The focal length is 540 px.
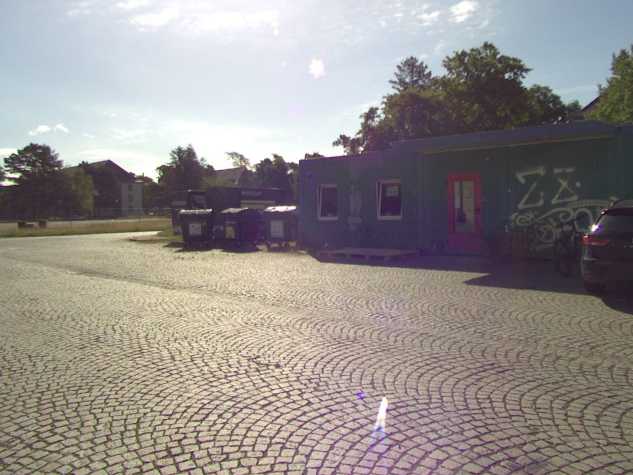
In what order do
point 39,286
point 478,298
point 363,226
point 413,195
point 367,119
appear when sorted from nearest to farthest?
point 478,298
point 39,286
point 413,195
point 363,226
point 367,119

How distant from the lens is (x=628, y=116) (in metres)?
31.5

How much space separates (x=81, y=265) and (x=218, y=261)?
4451mm

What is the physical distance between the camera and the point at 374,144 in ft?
125

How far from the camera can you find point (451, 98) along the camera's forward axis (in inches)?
1512

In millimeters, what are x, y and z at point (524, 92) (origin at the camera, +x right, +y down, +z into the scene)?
(15582, -10548, 39491)

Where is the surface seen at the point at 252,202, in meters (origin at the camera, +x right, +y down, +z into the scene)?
(-2.85, -1.52, 23.81)

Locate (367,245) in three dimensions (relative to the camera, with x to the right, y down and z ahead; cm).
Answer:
(157, 23, 1652)

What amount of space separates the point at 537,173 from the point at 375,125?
94.4 feet

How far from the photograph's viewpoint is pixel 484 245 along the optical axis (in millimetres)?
13970

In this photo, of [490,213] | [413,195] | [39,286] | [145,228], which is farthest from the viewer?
[145,228]

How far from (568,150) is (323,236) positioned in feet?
26.1

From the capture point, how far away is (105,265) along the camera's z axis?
52.8 feet

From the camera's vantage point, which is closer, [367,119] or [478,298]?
[478,298]

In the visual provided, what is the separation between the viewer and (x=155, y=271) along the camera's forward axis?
45.7 ft

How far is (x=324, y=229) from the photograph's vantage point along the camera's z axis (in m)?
17.7

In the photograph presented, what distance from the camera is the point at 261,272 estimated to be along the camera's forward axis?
12816 mm

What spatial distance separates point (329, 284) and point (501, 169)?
6025 mm

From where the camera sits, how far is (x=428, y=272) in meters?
11.7

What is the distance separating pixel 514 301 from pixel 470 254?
20.4 feet

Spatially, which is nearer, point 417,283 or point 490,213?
point 417,283

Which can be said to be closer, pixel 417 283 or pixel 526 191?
pixel 417 283

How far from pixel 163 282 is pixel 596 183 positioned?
10016 mm
